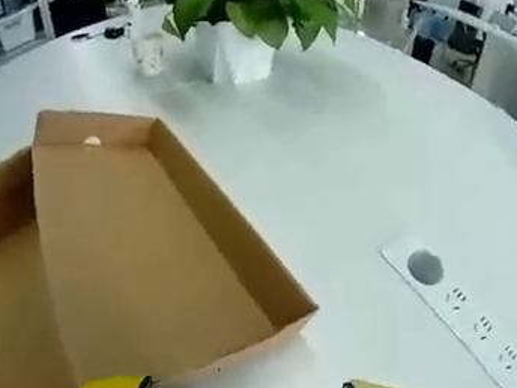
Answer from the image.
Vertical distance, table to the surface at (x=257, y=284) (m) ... 0.017
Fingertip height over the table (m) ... 0.108
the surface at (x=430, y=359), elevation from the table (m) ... 0.000
